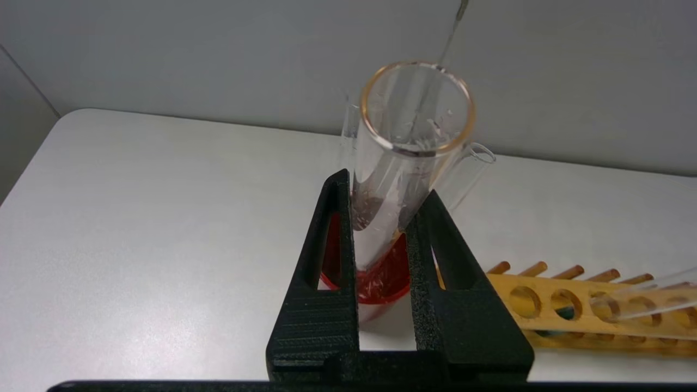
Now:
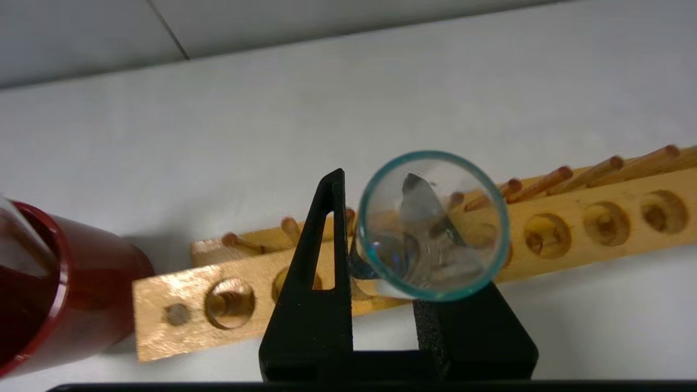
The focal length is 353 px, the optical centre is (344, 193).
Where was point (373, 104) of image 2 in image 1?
[542, 206]
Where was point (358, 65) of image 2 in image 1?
[531, 177]
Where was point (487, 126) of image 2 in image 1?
[623, 242]
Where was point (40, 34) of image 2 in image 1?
[346, 104]
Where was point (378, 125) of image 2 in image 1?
[546, 221]
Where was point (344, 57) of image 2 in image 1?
[521, 169]
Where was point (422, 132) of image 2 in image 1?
[577, 234]
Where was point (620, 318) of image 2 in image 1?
out of view
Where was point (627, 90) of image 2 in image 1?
out of view
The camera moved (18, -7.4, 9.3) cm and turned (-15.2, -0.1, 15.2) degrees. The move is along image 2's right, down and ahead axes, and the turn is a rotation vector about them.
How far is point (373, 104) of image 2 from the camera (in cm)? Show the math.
Match in image 1: (542, 206)
Lens distortion: small
Without the rotation = (542, 206) rotated by (15.2, 0.1, -15.2) degrees = (536, 56)
Parallax in x = 536 - 373 = 163 px
Pixels from centre = 536 - 344 = 192 px
Depth = (focal length · move right - pixels from centre · move ahead) / parallax = (353 · 18 - 192 · 9.3) / 163 = (6354 - 1785.6) / 163 = 4568.4 / 163 = 28.0 cm
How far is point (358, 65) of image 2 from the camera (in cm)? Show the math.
Match in image 1: (531, 177)
Lens distortion: small
Without the rotation = (531, 177) rotated by (15.2, 0.1, -15.2) degrees = (520, 27)
Parallax in x = 520 - 358 = 162 px
Pixels from centre = 520 - 344 = 176 px
Depth = (focal length · move right - pixels from centre · move ahead) / parallax = (353 · 18 - 176 · 9.3) / 162 = (6354 - 1636.8) / 162 = 4717.2 / 162 = 29.1 cm
